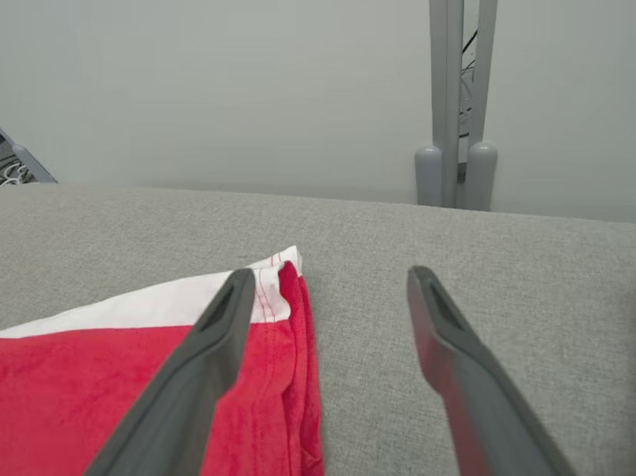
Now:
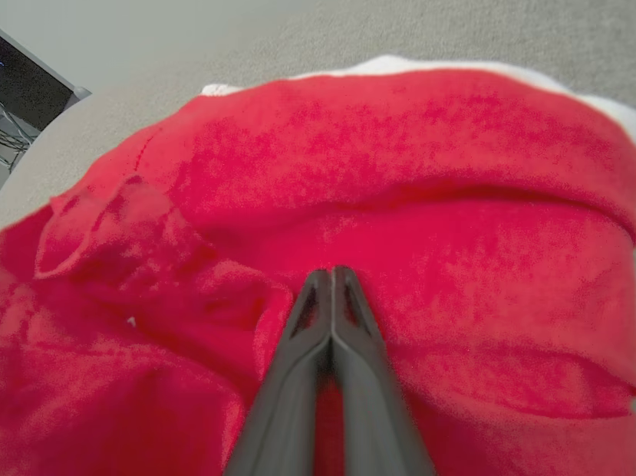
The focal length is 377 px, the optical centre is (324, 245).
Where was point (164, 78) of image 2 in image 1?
[75, 226]
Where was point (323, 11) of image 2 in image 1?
[206, 235]
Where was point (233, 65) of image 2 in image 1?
[127, 250]
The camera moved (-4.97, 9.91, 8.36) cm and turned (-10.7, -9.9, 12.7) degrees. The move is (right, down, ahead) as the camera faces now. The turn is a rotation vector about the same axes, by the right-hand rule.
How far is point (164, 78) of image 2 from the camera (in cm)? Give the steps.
Match in image 1: (75, 226)
Lens distortion: small
Without the rotation = (75, 226) rotated by (10.7, 9.9, -12.7) degrees = (151, 204)
Parallax in y = 204 - 78 = 126 px
Pixels from centre = 204 - 245 = -41 px
Depth = (focal length * move down - pixels from centre * move ahead) / parallax = (377 * 9.91 - (-41) * 8.36) / 126 = (3736.07 - (-342.76)) / 126 = 4078.83 / 126 = 32.4 cm
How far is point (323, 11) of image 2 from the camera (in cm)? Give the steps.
Match in image 1: (206, 235)
Lens distortion: small
Without the rotation = (206, 235) rotated by (10.7, 9.9, -12.7) degrees = (266, 184)
Parallax in y = 184 - 11 = 173 px
Pixels from centre = 184 - 245 = -61 px
Depth = (focal length * move down - pixels from centre * move ahead) / parallax = (377 * 9.91 - (-61) * 8.36) / 173 = (3736.07 - (-509.96)) / 173 = 4246.03 / 173 = 24.5 cm
